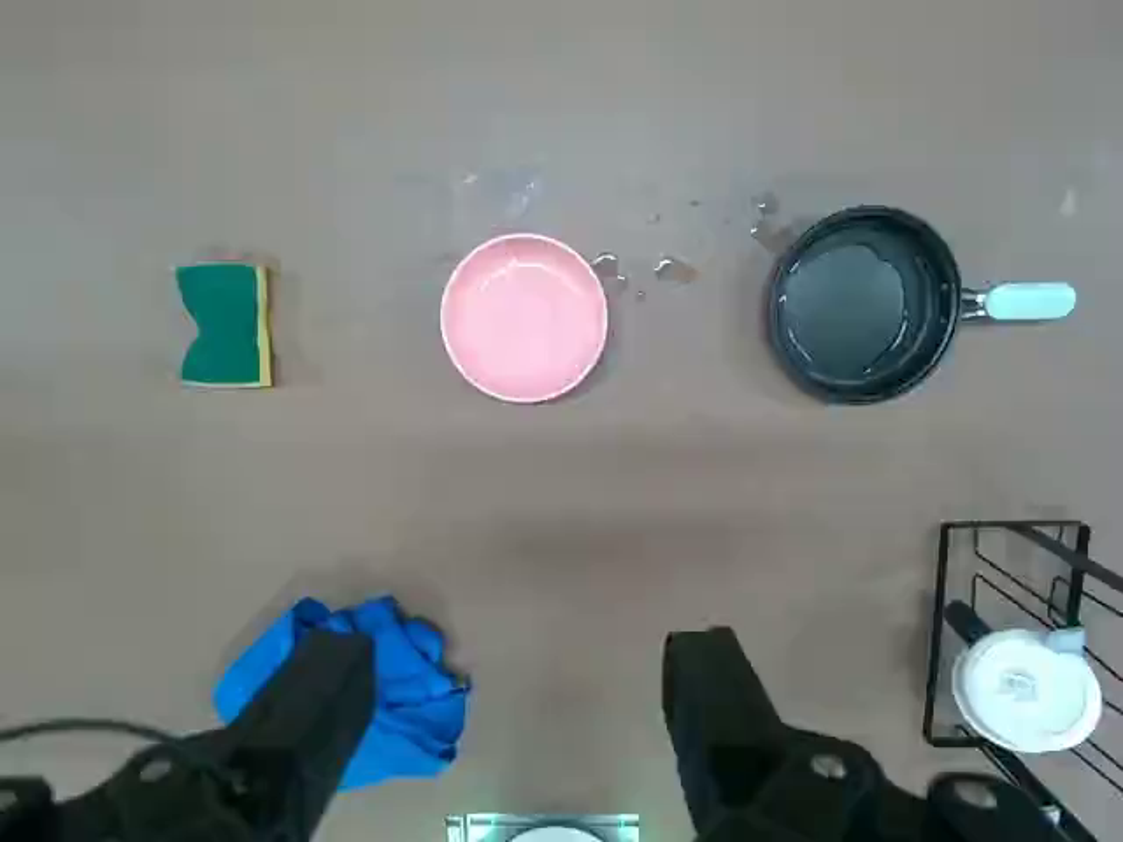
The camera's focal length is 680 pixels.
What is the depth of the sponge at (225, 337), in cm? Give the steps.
Physical size: about 10.6 cm
Opposite edges: (221, 262), (228, 386)
Size in pixels = sqrt((228 - 221)^2 + (386 - 262)^2) = 124 px
Distance = focal length * physical size / size in pixels = 680 * 10.6 / 124 = 58.1 cm
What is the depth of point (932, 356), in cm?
57.6
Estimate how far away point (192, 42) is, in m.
0.56
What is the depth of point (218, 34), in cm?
56.2
